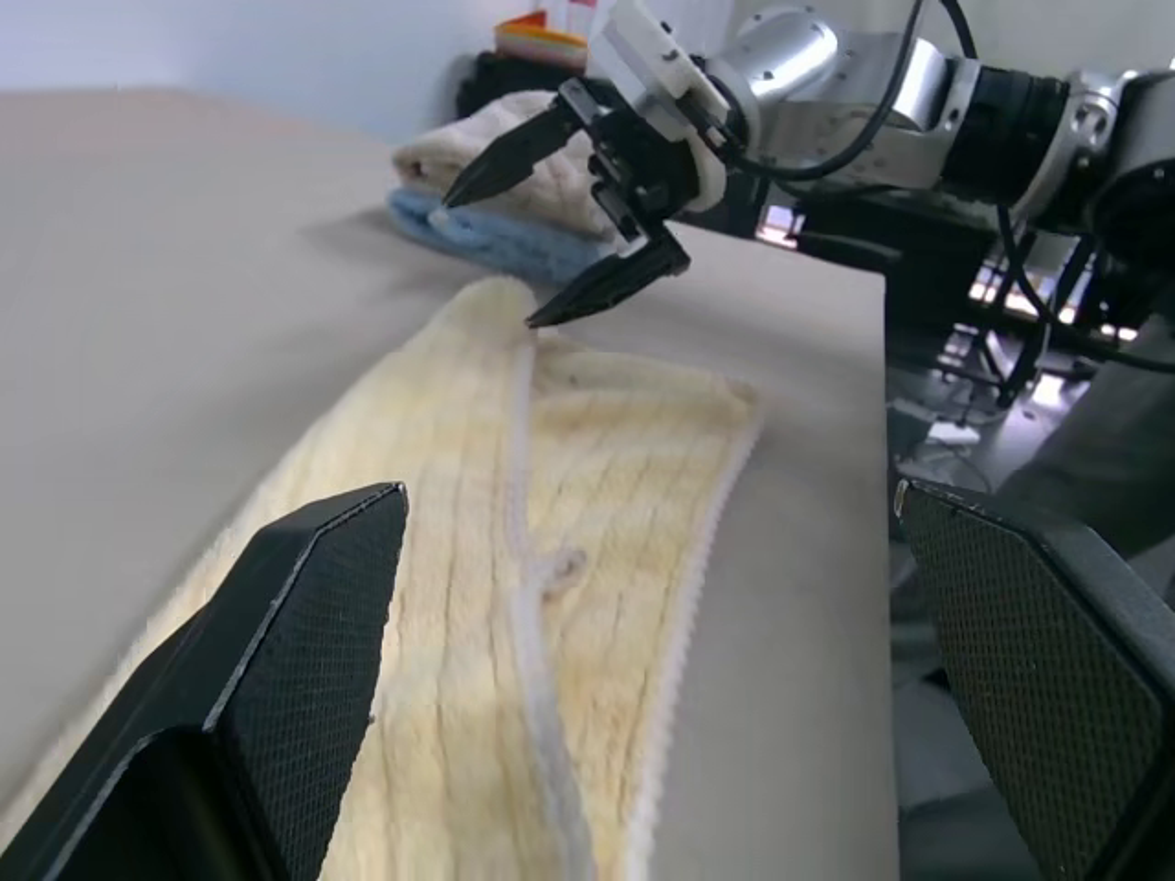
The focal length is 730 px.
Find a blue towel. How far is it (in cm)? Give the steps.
Pixel: (524, 248)
Endpoints: (485, 264), (500, 215)
Span in the image = sqrt((500 - 485)^2 + (264 - 215)^2) = 51 px
Physical span: about 3.4 cm
Depth = focal length * physical span / span in the image = 730 * 3.4 / 51 = 48.7 cm
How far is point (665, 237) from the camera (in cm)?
33.9
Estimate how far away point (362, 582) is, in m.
0.086
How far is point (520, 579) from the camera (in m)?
0.211
